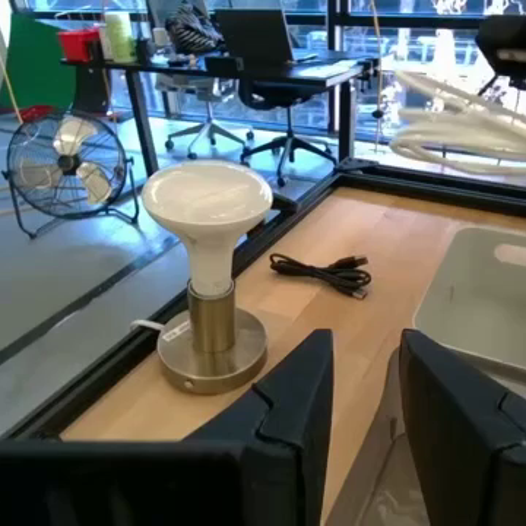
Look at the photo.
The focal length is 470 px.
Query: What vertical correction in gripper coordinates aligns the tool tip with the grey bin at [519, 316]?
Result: The gripper should go 15.3 cm down.
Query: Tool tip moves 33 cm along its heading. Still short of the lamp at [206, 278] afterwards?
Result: no
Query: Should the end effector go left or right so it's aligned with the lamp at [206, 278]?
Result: For the lamp at [206, 278], it's left.
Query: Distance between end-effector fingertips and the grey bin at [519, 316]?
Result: I'd put it at 41.3 cm.
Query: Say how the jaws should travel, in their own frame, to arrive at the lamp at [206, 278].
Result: The gripper should go 10.1 cm left, 8.0 cm down and 25.2 cm forward.
